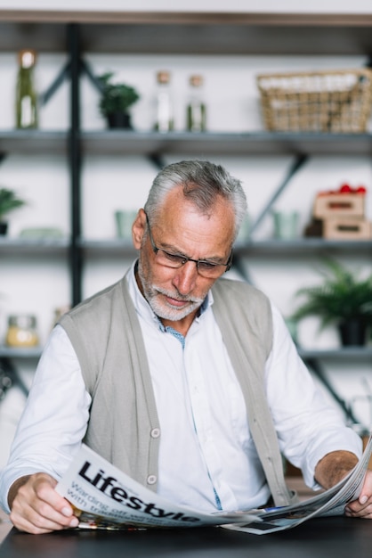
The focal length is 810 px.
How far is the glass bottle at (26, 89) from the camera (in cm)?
379.7
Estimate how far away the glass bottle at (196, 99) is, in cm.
385.4
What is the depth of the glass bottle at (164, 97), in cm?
384.4
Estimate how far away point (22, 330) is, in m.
3.73
